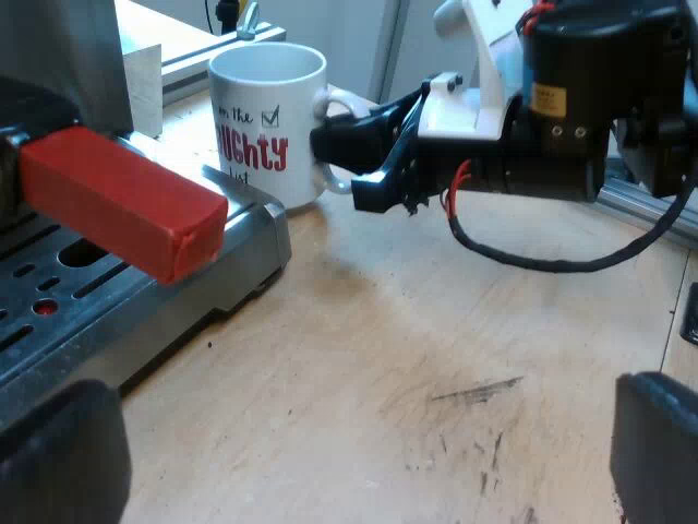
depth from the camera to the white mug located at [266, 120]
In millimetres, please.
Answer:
approximately 434 mm
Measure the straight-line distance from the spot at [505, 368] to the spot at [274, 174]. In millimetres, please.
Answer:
approximately 204 mm
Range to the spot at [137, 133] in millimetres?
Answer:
approximately 446 mm
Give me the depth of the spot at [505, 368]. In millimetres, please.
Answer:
approximately 412 mm
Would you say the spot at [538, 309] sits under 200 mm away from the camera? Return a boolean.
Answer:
false
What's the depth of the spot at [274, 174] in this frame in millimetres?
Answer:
approximately 461 mm
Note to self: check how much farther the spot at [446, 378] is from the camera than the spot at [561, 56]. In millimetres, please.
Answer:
approximately 85 mm
